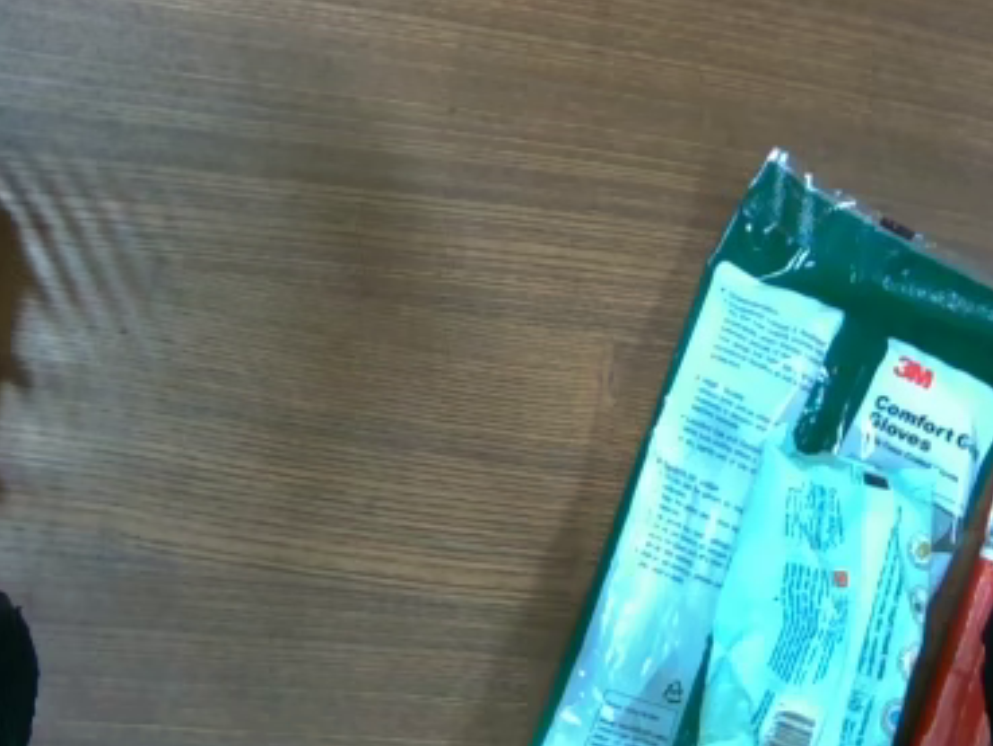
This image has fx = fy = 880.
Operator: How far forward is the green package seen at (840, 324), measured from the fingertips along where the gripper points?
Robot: Projected onto the approach axis, the distance from the fingertips to the green package seen at (840, 324) comes to 22.3 cm.
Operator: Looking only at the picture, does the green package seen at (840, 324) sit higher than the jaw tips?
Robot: Yes.
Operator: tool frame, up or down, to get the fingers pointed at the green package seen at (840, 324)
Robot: For pointing at the green package seen at (840, 324), the required vertical shift in gripper coordinates is down.
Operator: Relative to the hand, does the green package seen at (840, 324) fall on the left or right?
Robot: With the gripper as reference, the green package seen at (840, 324) sits to the right.
